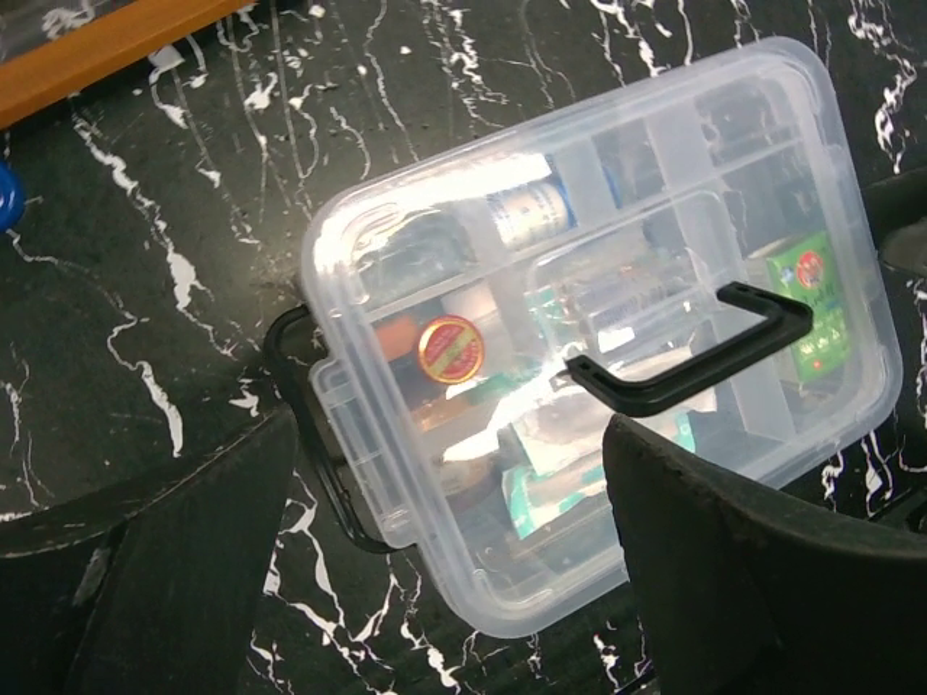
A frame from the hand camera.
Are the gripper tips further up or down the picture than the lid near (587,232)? Down.
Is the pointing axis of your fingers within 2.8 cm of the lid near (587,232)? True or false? False.
